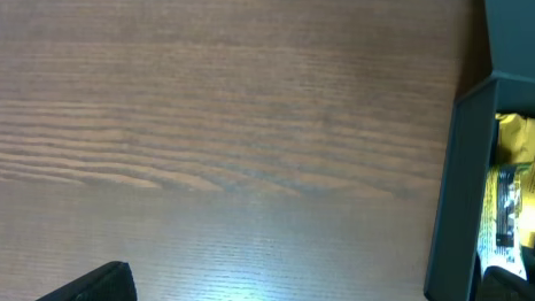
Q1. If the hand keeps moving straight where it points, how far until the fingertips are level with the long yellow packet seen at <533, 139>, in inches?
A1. roughly 8.4 in

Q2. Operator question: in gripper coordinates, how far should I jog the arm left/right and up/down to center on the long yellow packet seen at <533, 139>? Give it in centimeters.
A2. right 19.4 cm / down 5.6 cm

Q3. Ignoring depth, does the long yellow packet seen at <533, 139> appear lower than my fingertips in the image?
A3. no

